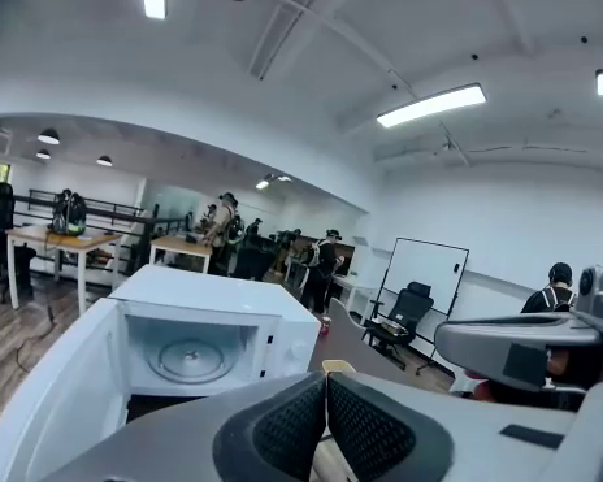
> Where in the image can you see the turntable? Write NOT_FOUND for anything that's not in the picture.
189,361
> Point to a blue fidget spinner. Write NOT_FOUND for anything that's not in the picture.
NOT_FOUND
